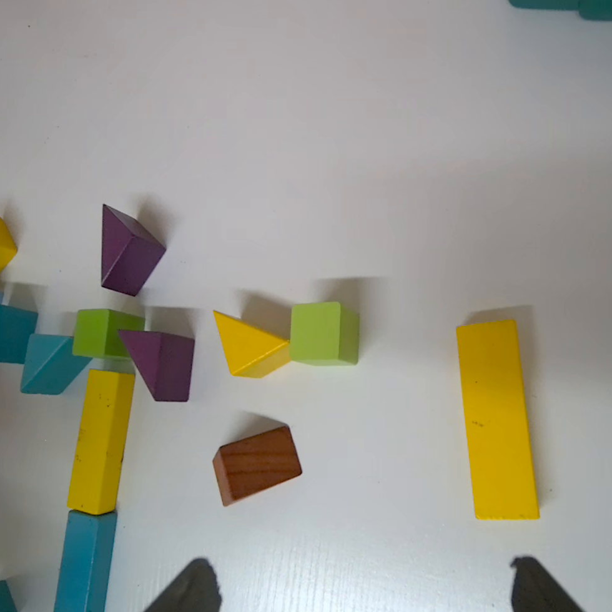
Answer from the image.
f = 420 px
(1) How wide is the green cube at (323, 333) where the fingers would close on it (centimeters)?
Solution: 3.8cm
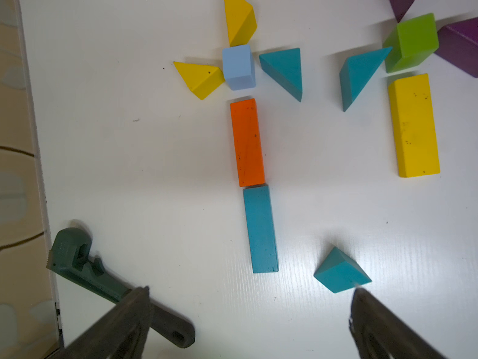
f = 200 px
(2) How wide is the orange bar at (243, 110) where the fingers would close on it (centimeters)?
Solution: 2.9cm
